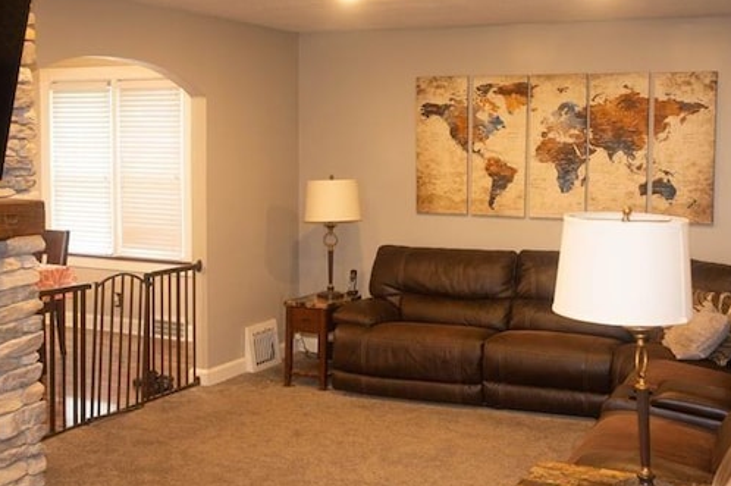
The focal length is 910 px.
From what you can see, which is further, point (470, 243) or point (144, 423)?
point (470, 243)

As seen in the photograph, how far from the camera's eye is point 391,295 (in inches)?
255

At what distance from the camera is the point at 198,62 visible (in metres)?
5.97

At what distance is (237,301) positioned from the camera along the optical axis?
650 centimetres

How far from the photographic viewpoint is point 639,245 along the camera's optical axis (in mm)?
2377

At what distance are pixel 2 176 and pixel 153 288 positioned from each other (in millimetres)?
2411

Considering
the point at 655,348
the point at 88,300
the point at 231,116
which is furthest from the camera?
the point at 88,300

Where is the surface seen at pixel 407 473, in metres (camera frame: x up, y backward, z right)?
(-1.14, -4.51, 0.21)

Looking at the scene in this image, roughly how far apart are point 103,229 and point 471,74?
376cm

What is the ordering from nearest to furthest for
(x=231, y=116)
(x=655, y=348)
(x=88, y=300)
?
(x=655, y=348), (x=231, y=116), (x=88, y=300)

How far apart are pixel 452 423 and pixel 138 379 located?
6.52 feet

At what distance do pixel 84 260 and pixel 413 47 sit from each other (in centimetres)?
369

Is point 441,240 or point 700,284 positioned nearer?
point 700,284

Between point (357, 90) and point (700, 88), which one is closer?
point (700, 88)

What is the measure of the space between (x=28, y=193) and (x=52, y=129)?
4.88 m

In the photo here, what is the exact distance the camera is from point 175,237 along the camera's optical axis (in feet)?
25.8

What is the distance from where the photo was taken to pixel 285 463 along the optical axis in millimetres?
4665

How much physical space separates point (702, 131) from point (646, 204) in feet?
1.96

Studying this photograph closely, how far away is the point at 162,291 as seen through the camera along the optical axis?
6011mm

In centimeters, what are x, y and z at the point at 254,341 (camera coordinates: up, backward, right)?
(-71, -662, -80)

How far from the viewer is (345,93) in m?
6.91

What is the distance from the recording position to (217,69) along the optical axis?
6.15 m

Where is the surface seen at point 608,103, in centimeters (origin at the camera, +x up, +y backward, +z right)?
(94, -605, 164)
